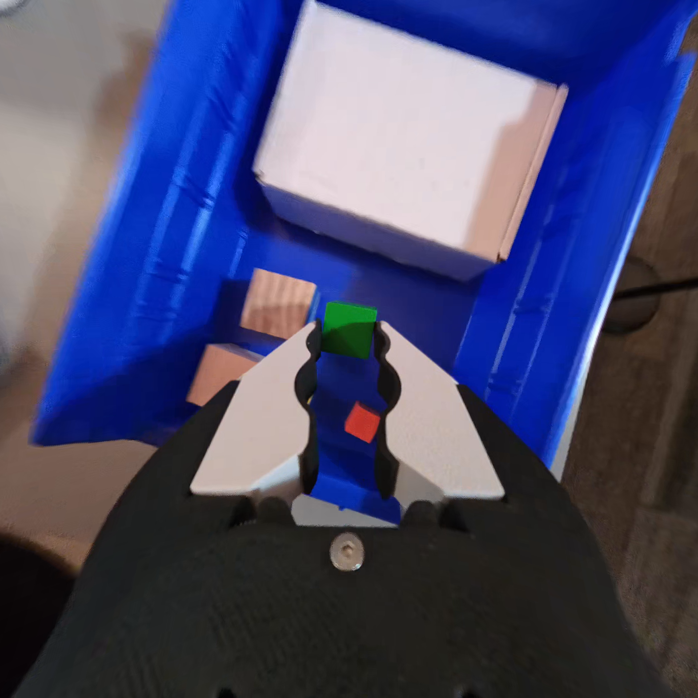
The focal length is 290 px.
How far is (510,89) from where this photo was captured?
0.167 metres

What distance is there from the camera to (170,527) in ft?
0.185

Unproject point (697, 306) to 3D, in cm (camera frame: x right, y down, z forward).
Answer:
(112.6, -13.7, 94.8)

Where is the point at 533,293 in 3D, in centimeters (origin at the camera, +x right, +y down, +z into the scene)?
(10.4, -3.1, 16.5)

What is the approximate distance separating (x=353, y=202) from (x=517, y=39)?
0.127 metres

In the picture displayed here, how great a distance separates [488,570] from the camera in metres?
0.048

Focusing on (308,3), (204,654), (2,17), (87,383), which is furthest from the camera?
(2,17)

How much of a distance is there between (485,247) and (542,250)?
0.107 ft

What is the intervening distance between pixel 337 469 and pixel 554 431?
4.87 inches

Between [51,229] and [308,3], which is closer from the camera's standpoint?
[308,3]

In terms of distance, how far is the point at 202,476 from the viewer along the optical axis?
0.065 metres

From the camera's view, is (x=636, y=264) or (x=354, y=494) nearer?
(x=354, y=494)

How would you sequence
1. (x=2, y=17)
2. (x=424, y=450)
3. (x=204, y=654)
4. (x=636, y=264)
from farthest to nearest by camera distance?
(x=636, y=264) → (x=2, y=17) → (x=424, y=450) → (x=204, y=654)

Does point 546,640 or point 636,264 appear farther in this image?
point 636,264

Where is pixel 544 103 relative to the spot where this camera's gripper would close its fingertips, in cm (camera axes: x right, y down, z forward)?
(11.1, -12.6, 1.4)

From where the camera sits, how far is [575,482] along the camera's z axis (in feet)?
3.173

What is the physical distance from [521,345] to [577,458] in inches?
43.29

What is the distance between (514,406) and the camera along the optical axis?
151 mm

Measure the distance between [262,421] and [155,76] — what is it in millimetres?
150

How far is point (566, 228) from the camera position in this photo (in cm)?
15.6

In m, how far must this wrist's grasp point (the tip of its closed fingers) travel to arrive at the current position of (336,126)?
0.114

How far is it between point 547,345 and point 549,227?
0.247ft

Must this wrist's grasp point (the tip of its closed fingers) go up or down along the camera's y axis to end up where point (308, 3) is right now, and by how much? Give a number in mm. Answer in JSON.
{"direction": "up", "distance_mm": 180}

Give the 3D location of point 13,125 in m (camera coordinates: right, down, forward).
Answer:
(-0.252, -0.168, 0.220)

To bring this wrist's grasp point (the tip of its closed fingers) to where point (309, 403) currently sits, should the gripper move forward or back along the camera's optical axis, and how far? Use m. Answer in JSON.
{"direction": "forward", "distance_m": 0.072}

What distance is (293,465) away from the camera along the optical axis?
69 mm

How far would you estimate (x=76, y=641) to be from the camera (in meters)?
0.043
